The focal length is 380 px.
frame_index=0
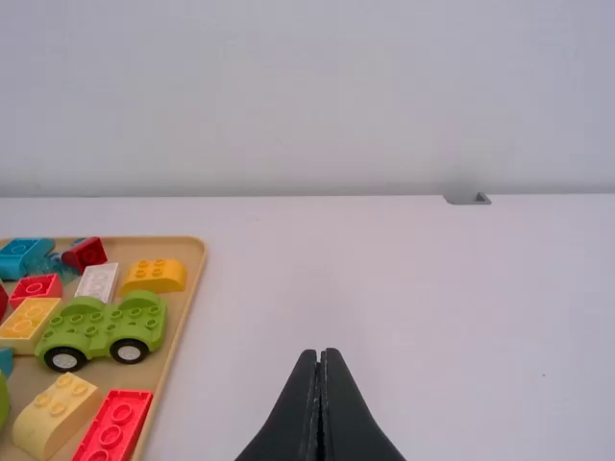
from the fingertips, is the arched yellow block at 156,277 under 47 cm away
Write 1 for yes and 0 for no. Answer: 1
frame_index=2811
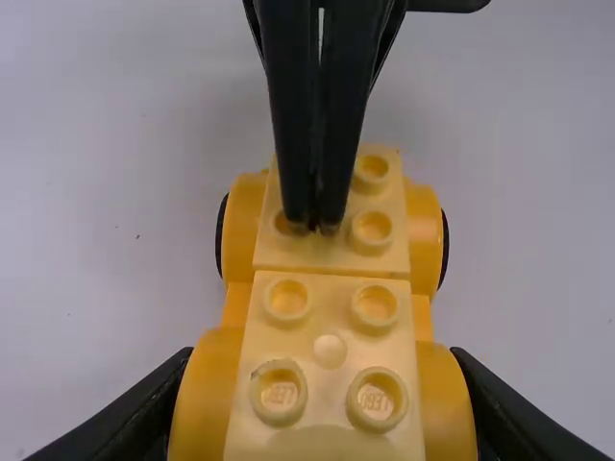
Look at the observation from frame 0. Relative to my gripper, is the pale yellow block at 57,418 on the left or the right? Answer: The pale yellow block at 57,418? left.
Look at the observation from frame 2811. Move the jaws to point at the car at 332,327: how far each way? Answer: Approximately 0.2 cm right and 2.7 cm up.
